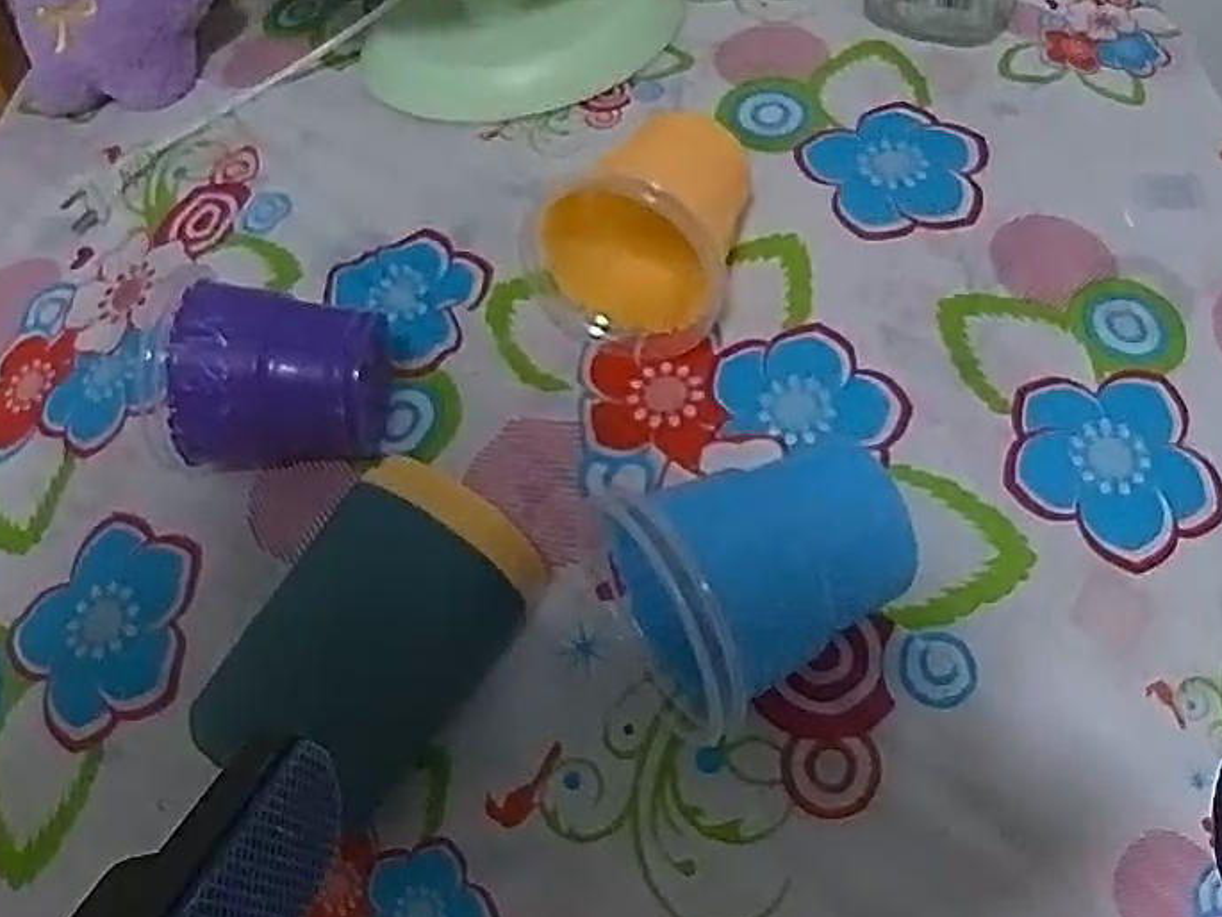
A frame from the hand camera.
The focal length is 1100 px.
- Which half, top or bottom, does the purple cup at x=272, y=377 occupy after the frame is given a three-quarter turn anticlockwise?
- top
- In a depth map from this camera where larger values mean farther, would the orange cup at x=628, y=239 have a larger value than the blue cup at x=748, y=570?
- yes
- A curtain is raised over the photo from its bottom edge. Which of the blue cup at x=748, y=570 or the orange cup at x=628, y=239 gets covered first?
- the blue cup
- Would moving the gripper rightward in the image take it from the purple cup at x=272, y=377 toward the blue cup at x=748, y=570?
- yes
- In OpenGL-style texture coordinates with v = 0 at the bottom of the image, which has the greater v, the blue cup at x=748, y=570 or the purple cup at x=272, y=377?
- the purple cup
